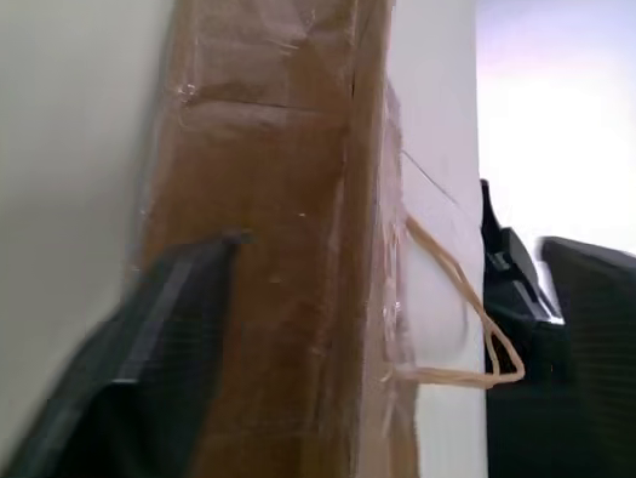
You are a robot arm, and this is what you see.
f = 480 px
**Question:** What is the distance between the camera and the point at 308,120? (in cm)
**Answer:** It's roughly 12.3 cm from the lens.

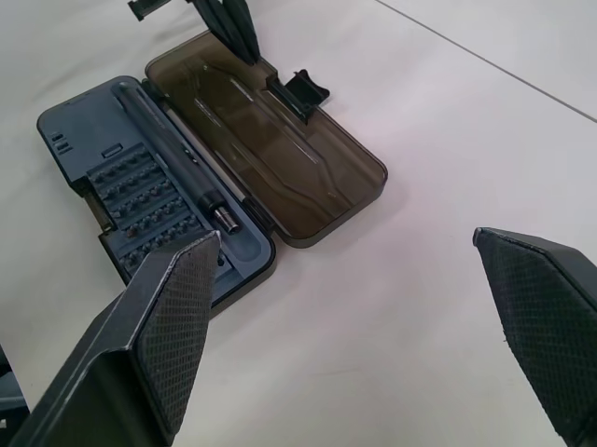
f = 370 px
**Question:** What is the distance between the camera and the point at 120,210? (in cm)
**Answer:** It's roughly 22.9 cm from the lens.

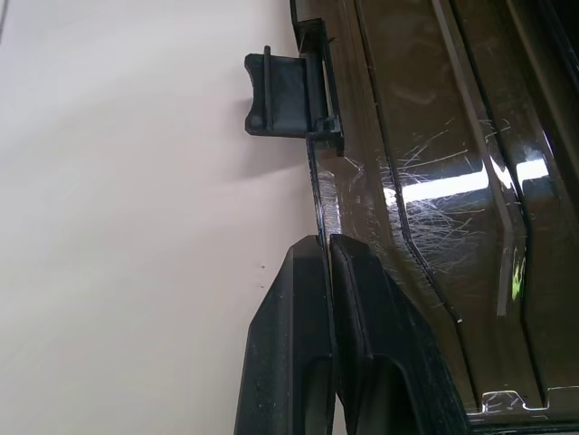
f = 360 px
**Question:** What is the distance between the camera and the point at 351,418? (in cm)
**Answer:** It's roughly 6.5 cm from the lens.

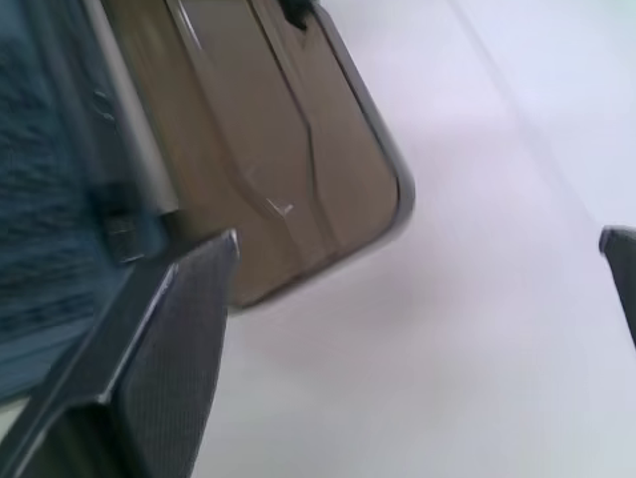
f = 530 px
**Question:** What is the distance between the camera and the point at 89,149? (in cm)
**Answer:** It's roughly 19.3 cm from the lens.

